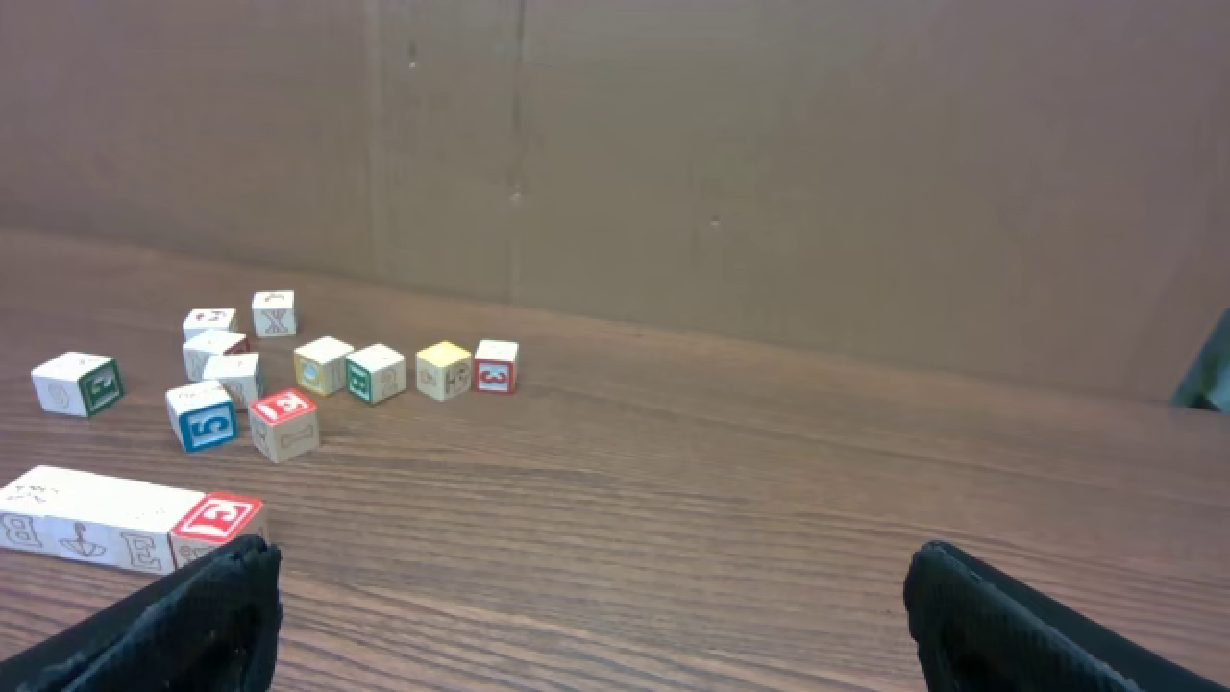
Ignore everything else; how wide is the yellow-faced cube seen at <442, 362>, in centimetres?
About 3.9 cm.
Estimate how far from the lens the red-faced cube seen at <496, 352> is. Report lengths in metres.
It's about 0.478 m away.
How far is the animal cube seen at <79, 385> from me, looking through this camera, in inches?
Roughly 15.4 in from the viewpoint.
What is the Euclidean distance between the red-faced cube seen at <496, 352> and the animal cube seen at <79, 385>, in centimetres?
They're about 26.5 cm apart.
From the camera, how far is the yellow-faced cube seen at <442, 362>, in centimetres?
45.7 cm.
